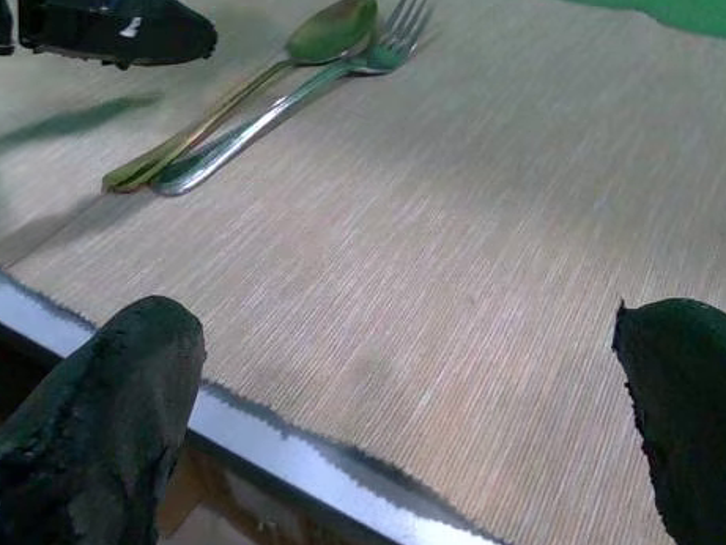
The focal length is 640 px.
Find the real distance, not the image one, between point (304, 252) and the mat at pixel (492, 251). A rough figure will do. Approximately 7 cm
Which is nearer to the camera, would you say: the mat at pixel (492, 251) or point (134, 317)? Point (134, 317)
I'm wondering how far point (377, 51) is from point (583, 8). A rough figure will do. Approximately 13 cm
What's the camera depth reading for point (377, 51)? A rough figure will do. Approximately 33 cm
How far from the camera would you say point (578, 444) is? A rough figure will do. Approximately 19 cm
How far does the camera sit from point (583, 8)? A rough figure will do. Approximately 37 cm
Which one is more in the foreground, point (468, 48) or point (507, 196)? Point (507, 196)
